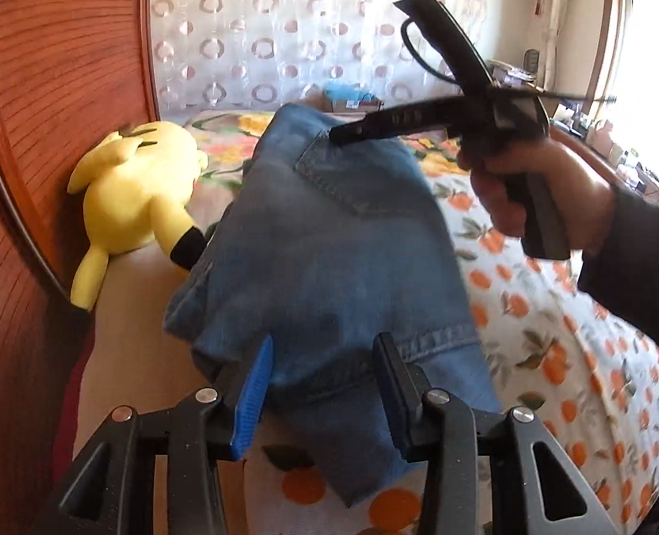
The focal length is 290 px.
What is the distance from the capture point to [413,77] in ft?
5.265

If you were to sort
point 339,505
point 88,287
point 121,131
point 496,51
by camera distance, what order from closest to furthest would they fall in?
point 339,505 < point 88,287 < point 121,131 < point 496,51

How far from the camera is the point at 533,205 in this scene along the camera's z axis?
0.168 m

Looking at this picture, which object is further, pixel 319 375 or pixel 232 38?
pixel 232 38

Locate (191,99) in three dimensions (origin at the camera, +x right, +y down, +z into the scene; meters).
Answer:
(-0.856, -1.061, 1.481)

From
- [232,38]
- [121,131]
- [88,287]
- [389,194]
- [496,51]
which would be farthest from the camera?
[496,51]

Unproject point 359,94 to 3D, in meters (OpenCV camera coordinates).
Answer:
(0.192, -1.082, 1.605)

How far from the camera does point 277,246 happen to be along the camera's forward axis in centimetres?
14.9

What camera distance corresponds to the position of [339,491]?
0.100m

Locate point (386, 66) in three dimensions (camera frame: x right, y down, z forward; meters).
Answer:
(0.378, -1.301, 1.552)

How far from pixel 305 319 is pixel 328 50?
1878mm

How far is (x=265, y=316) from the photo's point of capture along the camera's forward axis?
4.96 inches

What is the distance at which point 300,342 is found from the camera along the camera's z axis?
0.393ft

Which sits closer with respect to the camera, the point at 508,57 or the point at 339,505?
the point at 339,505

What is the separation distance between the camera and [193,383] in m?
0.335

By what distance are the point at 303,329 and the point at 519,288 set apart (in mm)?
197

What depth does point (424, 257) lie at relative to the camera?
15.5 centimetres

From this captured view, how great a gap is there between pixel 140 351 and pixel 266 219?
331mm

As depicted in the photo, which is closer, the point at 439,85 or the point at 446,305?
the point at 446,305

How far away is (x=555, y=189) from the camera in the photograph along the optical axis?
15.6cm

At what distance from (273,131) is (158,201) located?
26.5 centimetres

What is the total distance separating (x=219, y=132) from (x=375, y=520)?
1.036 m

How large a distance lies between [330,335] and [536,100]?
18.9 centimetres
